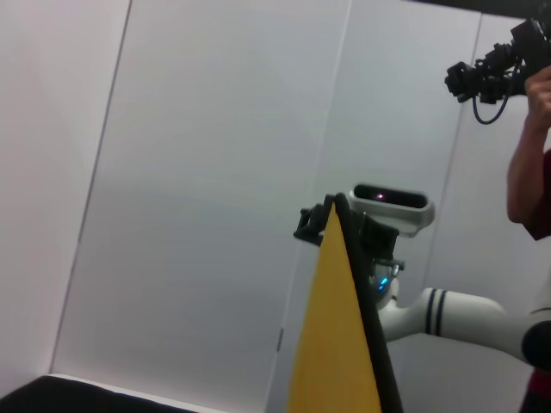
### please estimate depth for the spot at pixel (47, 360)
90.3 cm

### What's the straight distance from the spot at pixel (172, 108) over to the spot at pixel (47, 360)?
48.6 cm

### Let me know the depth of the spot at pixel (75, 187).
88.5 cm

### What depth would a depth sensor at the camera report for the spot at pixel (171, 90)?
94.0 cm

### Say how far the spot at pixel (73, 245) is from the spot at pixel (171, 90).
32.2 cm

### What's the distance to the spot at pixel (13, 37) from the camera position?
67.4 cm

